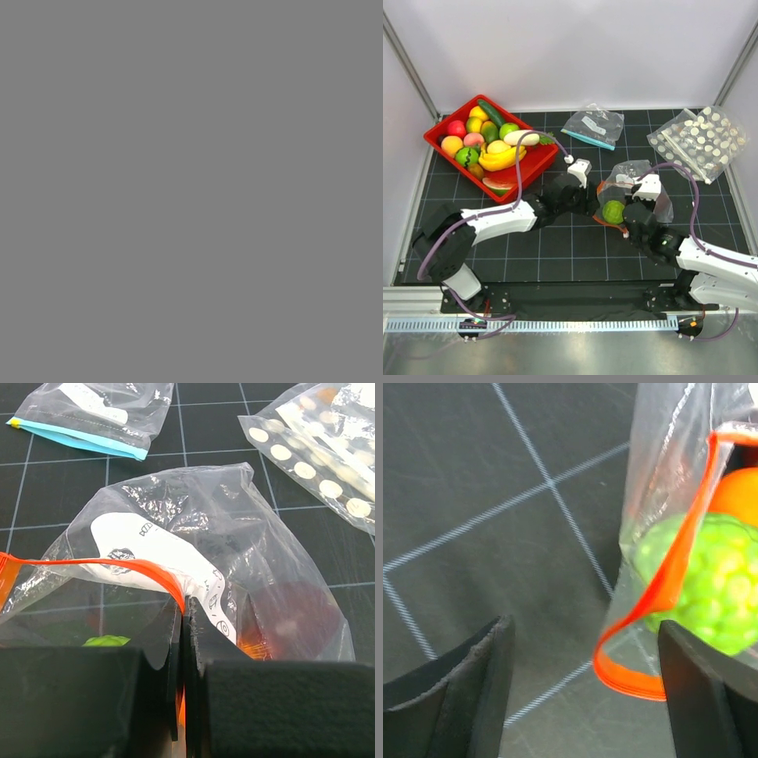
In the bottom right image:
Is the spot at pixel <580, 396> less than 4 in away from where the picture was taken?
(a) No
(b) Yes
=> (a)
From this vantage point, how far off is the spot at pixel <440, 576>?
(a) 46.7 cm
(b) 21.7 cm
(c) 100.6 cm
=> (b)
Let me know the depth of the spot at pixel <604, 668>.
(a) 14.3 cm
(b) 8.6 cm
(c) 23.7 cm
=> (c)
